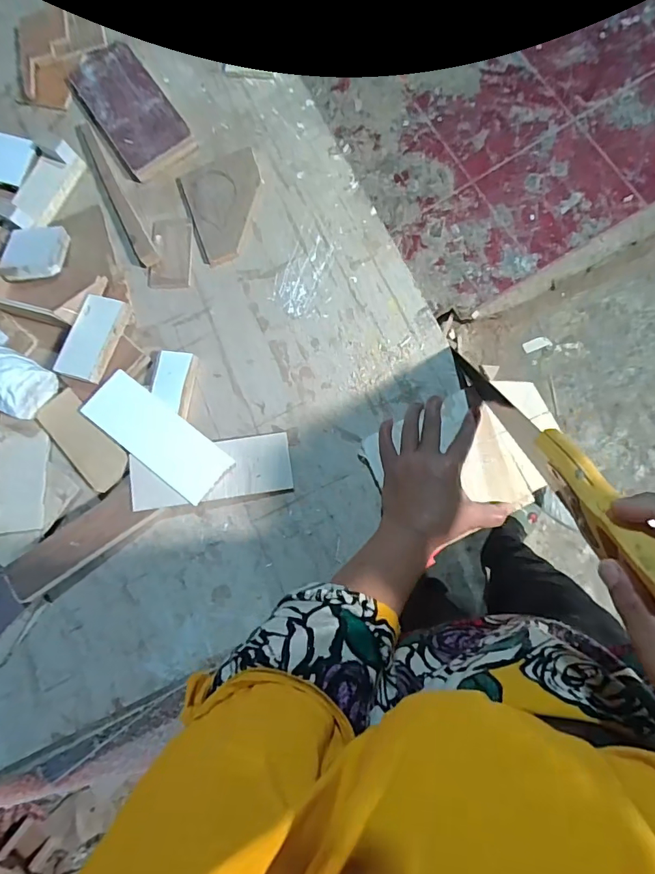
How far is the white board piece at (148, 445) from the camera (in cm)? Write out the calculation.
Opposite edges: (98, 389), (215, 484)
Physical size ≈ 16.9 cm
Apparent size = sqrt((215 - 98)^2 + (484 - 389)^2) = 151 px
Focal length ≈ 460 px
Depth = focal length * physical size / apparent size = 460 * 16.9 / 151 = 51.5 cm
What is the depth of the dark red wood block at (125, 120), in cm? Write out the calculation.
Opposite edges: (89, 52), (170, 165)
Physical size ≈ 18.2 cm
Apparent size = sqrt((170 - 89)^2 + (165 - 52)^2) = 139 px
Depth = focal length * physical size / apparent size = 460 * 18.2 / 139 = 60.2 cm
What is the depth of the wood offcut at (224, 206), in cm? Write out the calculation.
Opposite edges: (204, 164), (235, 258)
Physical size ≈ 12.3 cm
Apparent size = sqrt((235 - 204)^2 + (258 - 164)^2) = 99 px
Depth = focal length * physical size / apparent size = 460 * 12.3 / 99 = 57.2 cm
